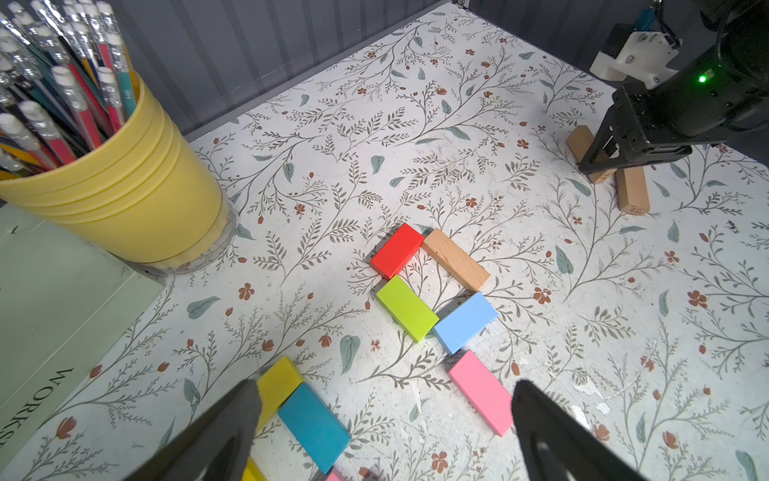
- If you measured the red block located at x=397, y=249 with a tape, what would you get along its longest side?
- around 63 millimeters
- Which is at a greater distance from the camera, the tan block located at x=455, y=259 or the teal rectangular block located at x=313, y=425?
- the tan block
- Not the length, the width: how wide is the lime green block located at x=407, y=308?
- around 31 millimeters
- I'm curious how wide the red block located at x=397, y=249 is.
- around 31 millimeters
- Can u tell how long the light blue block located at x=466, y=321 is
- around 62 millimeters
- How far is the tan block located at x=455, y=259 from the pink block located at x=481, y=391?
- around 118 millimeters
